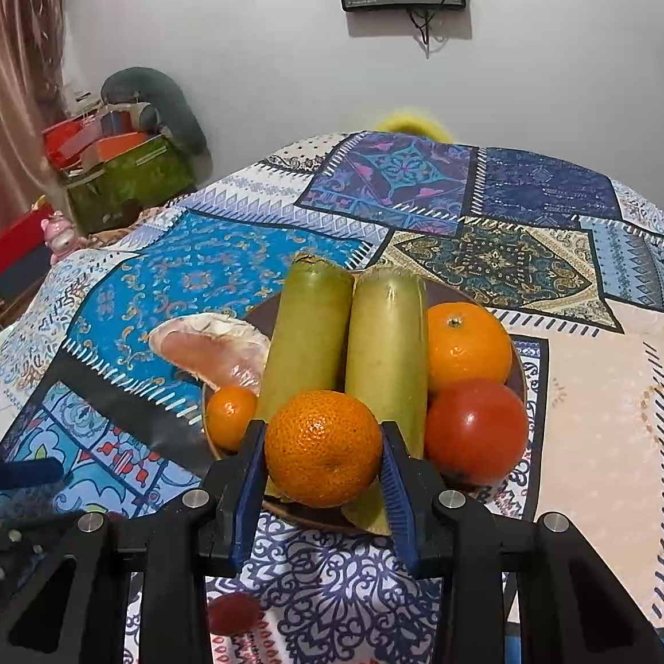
Question: Suppose a sound pulse were emitted from the camera. Which would it hit sooner, the large orange at pixel (322, 444) or the small orange at pixel (232, 406)?
Answer: The large orange

Question: Would a stick that only spans the distance from the camera to the small orange at pixel (232, 406) be long enough to touch the large orange at pixel (322, 444) from the camera?
Answer: Yes

